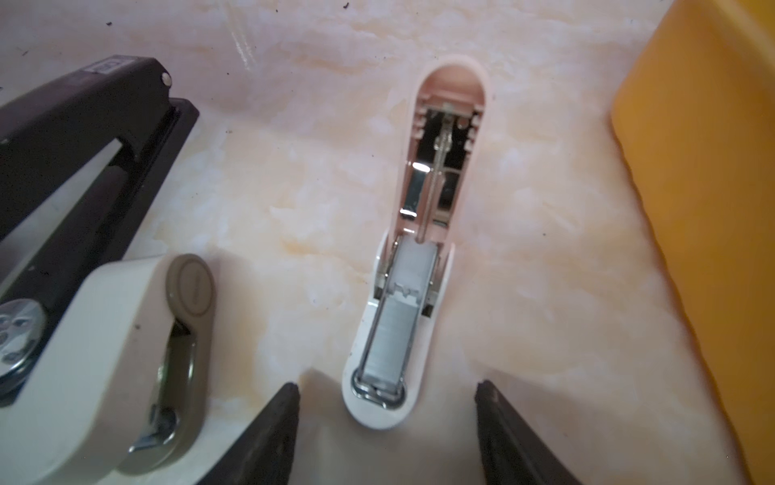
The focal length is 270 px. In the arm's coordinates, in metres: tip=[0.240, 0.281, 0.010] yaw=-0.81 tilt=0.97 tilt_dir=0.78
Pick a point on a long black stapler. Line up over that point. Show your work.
Long black stapler: at (84, 146)
Spot straight below the gripper: (382, 397)
Offset right in the picture: about -0.122 m
Offset up in the picture: about 0.086 m
Picture right, in the arm's axes = (cos(yaw), sin(yaw)) = (cos(-0.81), sin(-0.81)) = (0.689, -0.724)
Picture up, in the arm's axes = (-sin(yaw), cos(yaw)) = (0.724, 0.689)
Move = offset right * picture right + offset up * picture up = -0.122 * (0.689, -0.724) + 0.086 * (0.724, 0.689) = (-0.022, 0.148) m
Target = tip + move = (0.240, 0.281) + (-0.022, 0.148) = (0.218, 0.429) m
Length of the move = sqrt((-0.022)^2 + 0.148^2) = 0.150 m
Lined up before moving (within 0.02 m)? 0.150 >= 0.02, so no
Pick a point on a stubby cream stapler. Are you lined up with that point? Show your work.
Stubby cream stapler: at (117, 336)
Spot straight below the gripper: (382, 397)
Offset right in the picture: about -0.073 m
Offset up in the picture: about 0.014 m
Picture right, in the arm's axes = (cos(yaw), sin(yaw)) = (cos(-0.81), sin(-0.81)) = (0.689, -0.724)
Picture up, in the arm's axes = (-sin(yaw), cos(yaw)) = (0.724, 0.689)
Move = offset right * picture right + offset up * picture up = -0.073 * (0.689, -0.724) + 0.014 * (0.724, 0.689) = (-0.040, 0.062) m
Target = tip + move = (0.240, 0.281) + (-0.040, 0.062) = (0.200, 0.343) m
Length of the move = sqrt((-0.040)^2 + 0.062^2) = 0.074 m
Lined up (within 0.02 m)? 0.074 >= 0.02, so no
